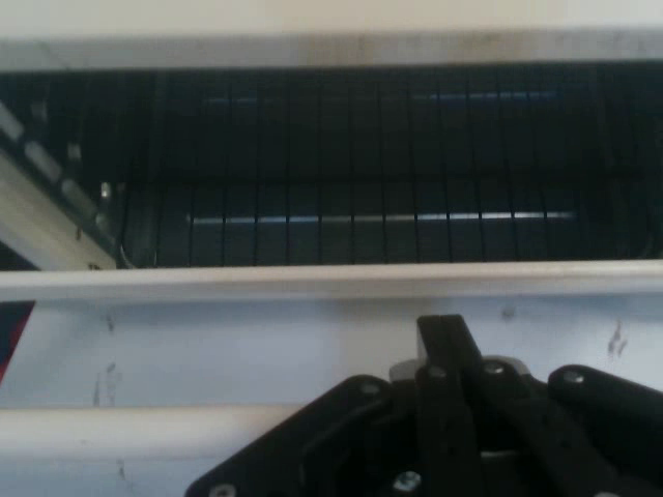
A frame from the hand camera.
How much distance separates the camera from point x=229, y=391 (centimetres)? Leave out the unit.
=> 44.9
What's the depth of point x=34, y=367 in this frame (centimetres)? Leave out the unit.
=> 45.8
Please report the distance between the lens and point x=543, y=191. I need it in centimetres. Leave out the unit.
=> 48.6
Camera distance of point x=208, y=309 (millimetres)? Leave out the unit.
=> 472
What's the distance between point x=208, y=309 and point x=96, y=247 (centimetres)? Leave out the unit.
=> 10.2
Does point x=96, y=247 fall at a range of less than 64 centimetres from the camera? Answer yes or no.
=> yes
